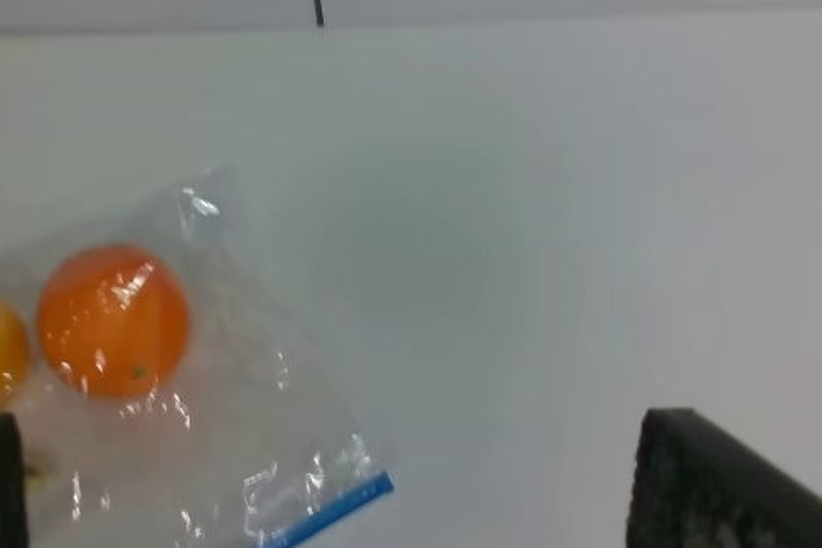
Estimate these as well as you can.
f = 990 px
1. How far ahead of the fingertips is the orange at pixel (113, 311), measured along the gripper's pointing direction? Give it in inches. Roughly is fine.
13in
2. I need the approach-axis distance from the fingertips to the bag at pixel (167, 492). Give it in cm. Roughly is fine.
28cm
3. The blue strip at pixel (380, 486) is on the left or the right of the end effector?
Right
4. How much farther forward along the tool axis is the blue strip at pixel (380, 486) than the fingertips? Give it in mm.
273mm
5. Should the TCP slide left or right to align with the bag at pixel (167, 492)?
Left
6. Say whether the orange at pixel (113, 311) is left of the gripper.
Yep
